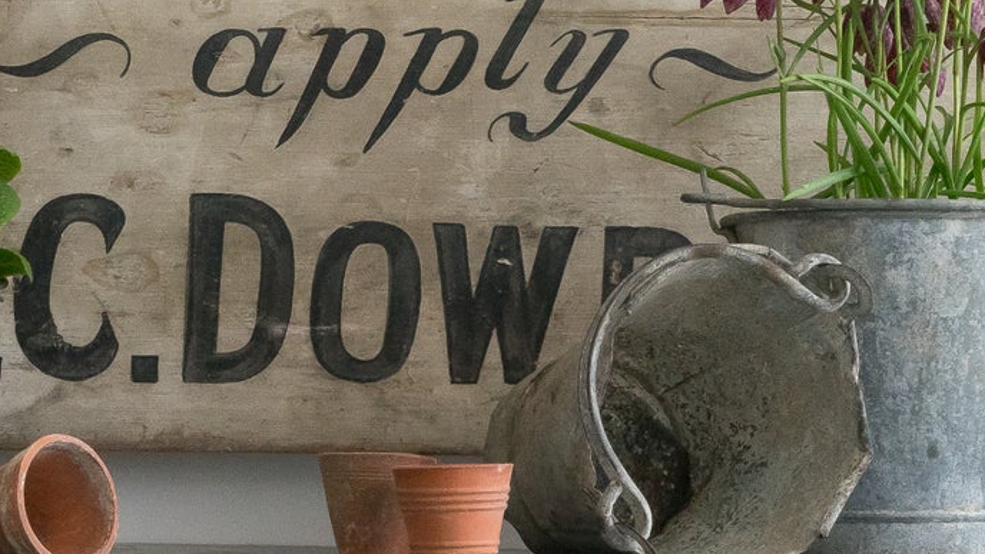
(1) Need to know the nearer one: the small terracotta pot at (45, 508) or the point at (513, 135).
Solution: The small terracotta pot at (45, 508) is closer.
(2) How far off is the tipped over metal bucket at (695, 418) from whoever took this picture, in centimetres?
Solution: Looks like 157.7 cm.
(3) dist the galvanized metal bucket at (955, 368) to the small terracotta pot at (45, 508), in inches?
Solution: Roughly 18.8 in in a straight line.
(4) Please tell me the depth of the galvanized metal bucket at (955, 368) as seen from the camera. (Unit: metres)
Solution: It's about 1.529 m away.
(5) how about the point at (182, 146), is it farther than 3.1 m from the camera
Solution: No.
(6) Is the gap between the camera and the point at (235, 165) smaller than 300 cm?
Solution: Yes.
